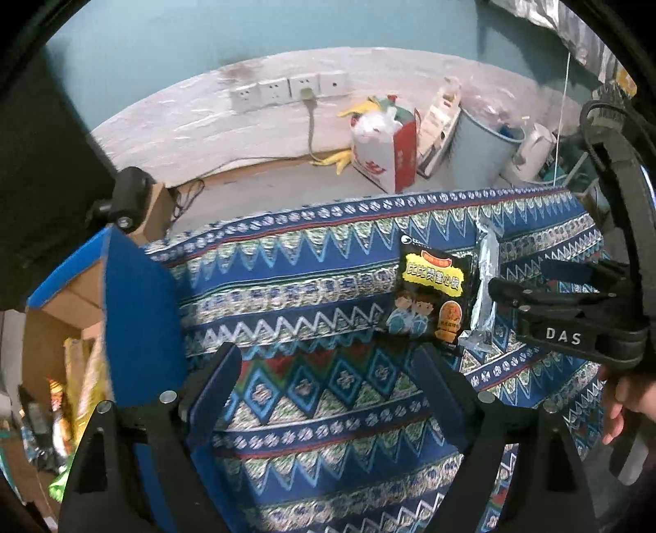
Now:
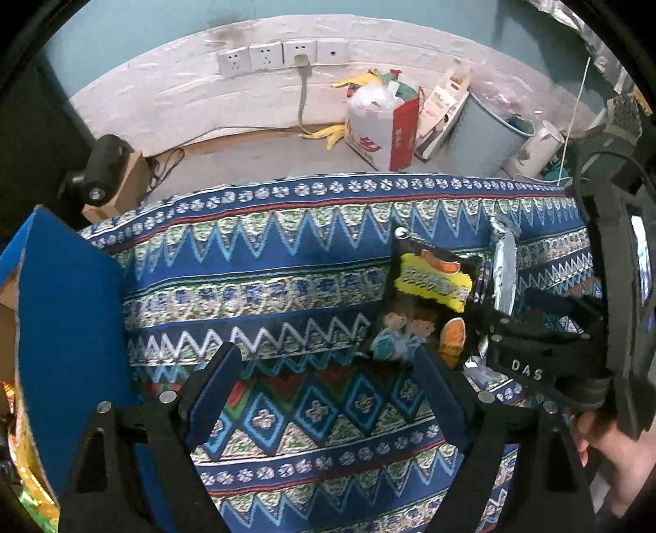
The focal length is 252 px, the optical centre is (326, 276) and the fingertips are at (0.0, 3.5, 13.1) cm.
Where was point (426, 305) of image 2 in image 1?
[426, 291]
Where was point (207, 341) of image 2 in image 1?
[258, 328]
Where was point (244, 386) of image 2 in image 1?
[288, 360]
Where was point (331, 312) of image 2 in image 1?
[353, 302]
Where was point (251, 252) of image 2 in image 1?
[289, 261]
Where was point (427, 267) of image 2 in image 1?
[426, 263]
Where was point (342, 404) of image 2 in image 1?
[365, 373]
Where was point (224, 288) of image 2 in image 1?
[270, 288]
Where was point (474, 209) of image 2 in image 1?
[460, 216]
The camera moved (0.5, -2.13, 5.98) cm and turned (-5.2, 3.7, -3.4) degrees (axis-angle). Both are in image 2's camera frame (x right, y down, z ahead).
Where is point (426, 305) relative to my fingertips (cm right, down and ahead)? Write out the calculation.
Match in image 1: (426, 291)
Lens distortion: small
Without the rotation = (426, 291) rotated by (5.2, -3.7, 3.4) degrees = (407, 273)
Shift in y = 273 − 305 = -32 px
Pixels from centre = 273 − 276 = -3 px
Depth = (focal length × move down − pixels from centre × move ahead) / shift = (252 × (-2.13) − (-3) × 5.98) / (-32) = (-536.76 − (-17.94)) / (-32) = -518.82 / (-32) = 16.2 cm
Right of the camera ≈ 6.8 cm
Down from the camera ≈ 2.0 cm
Offset = (right, down, depth) − fingertips = (6.8, 2.0, 16.2) − (0.0, 3.5, 13.1) = (6.8, -1.5, 3.1) cm
If I closed now, would that point be between the fingertips? no
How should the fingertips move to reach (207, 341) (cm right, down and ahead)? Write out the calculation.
Match in image 1: (258, 328)
Lens distortion: too large to triangulate
Depth ≈ 15.4 cm
Right of the camera ≈ -8.1 cm
Down from the camera ≈ 4.4 cm
Offset = (right, down, depth) − fingertips = (-8.1, 4.4, 15.4) − (0.0, 3.5, 13.1) = (-8.1, 0.9, 2.3) cm
If I closed now, would that point be between the fingertips? no
